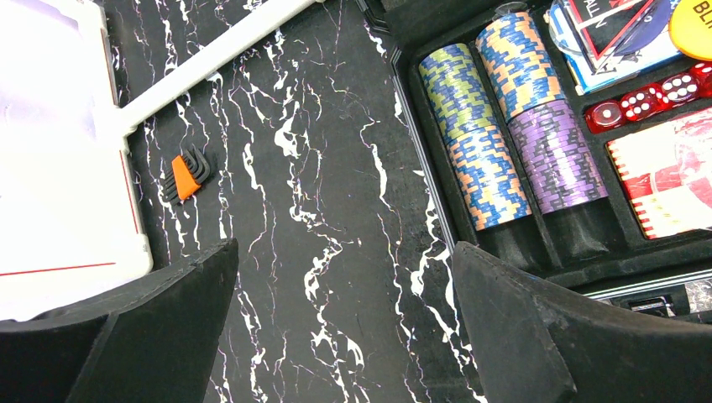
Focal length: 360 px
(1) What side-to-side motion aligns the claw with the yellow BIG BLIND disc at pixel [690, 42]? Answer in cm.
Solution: right 20.4 cm
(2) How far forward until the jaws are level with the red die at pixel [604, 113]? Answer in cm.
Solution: about 11.5 cm
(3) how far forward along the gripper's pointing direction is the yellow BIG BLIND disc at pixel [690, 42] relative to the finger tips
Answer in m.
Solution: about 0.127 m
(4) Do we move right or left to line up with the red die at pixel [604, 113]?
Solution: right
